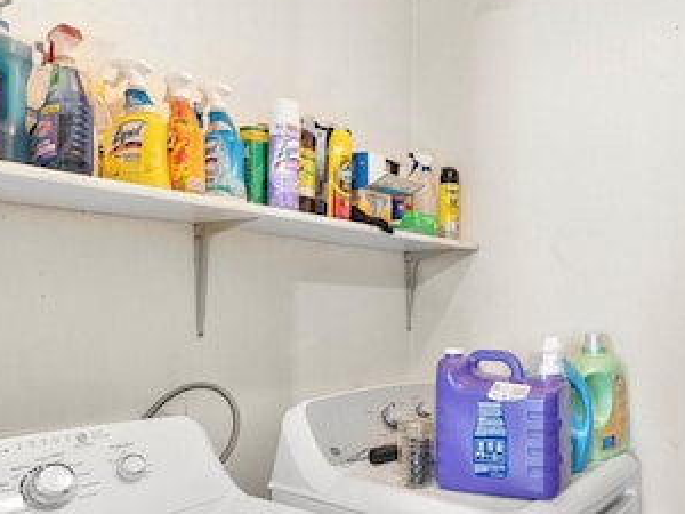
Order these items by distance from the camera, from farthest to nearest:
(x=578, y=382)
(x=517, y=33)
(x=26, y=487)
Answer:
(x=517, y=33)
(x=578, y=382)
(x=26, y=487)

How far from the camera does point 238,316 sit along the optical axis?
1.71m

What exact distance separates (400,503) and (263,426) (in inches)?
25.6

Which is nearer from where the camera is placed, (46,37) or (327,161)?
(46,37)

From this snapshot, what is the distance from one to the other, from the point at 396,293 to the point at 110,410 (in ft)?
3.30

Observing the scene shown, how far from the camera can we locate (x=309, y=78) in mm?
1925

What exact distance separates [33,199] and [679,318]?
5.11ft

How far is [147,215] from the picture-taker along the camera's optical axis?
1.54 m

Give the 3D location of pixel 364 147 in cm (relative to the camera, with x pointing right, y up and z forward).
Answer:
(10, 36, 205)

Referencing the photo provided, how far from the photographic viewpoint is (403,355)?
2.12m

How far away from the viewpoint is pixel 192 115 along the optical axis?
1.41 metres

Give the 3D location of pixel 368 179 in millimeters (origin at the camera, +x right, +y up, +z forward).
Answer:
(94, 216, 1742)

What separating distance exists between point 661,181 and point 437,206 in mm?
743

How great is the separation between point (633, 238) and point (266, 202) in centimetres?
101

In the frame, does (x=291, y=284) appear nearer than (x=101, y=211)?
No

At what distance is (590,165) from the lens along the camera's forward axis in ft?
5.53

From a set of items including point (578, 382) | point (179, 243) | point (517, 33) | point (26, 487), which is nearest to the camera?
point (26, 487)

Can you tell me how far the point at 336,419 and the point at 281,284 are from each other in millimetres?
496

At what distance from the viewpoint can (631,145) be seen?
160cm

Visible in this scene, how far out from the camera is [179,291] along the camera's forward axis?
1.61 metres

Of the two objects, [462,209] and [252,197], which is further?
[462,209]

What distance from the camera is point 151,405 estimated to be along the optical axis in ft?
4.97

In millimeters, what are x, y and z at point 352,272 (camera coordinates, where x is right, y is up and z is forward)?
(53, -61, 1989)
